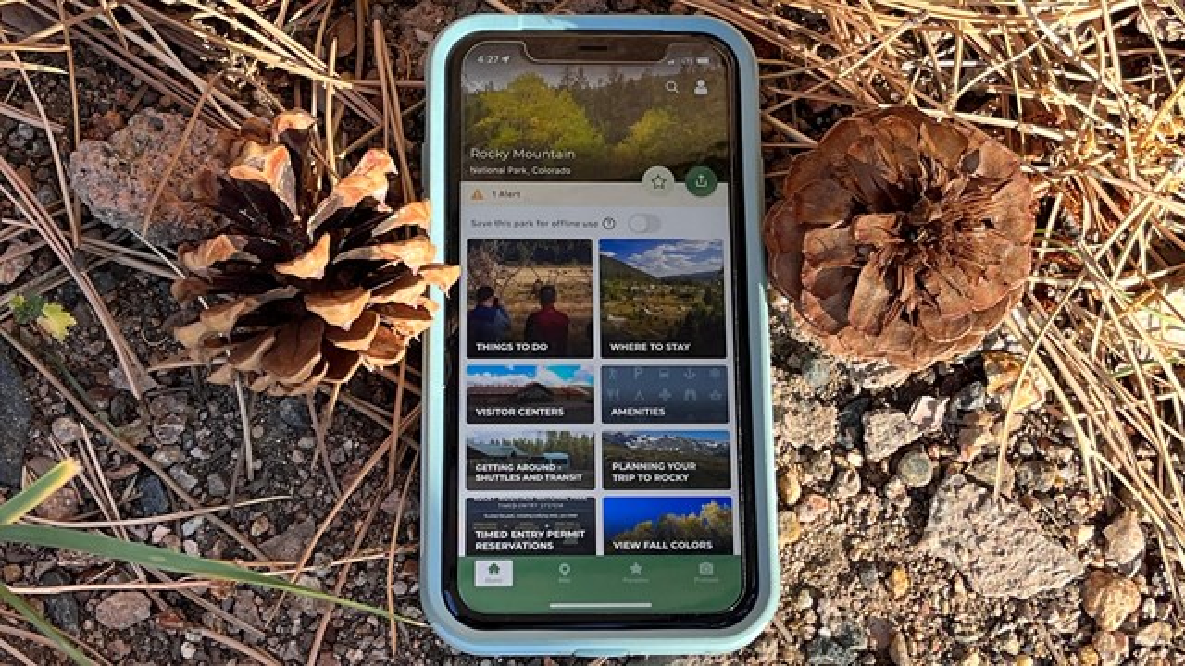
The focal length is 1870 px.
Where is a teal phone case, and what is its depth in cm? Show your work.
Location: (437, 376)
Opposite edges: (593, 653), (598, 21)
Span in pixels = √((598 - 593)² + (653 - 21)²) = 632 px
Actual span ≈ 15.5 cm
Depth = focal length × actual span / span in pixels = 1870 × 15.5 / 632 = 45.9 cm
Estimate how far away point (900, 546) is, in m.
0.478
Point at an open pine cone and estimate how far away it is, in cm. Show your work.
Location: (306, 267)
Opposite edges: (295, 111), (313, 389)
Span in pixels = √((313 - 295)² + (389 - 111)²) = 279 px
Actual span ≈ 6.4 cm
Depth = focal length × actual span / span in pixels = 1870 × 6.4 / 279 = 42.9 cm
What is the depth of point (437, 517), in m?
0.458
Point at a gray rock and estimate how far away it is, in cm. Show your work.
Location: (995, 542)
Opposite edges: (930, 505), (1065, 583)
Span in pixels = √((1065 - 930)² + (583 - 505)²) = 156 px
Actual span ≈ 4.0 cm
Depth = focal length × actual span / span in pixels = 1870 × 4.0 / 156 = 47.9 cm
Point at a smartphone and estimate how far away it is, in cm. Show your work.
Location: (598, 343)
Opposite edges: (593, 21), (604, 653)
Span in pixels = √((604 - 593)² + (653 - 21)²) = 632 px
Actual span ≈ 15.8 cm
Depth = focal length × actual span / span in pixels = 1870 × 15.8 / 632 = 46.8 cm
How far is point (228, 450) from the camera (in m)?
0.470
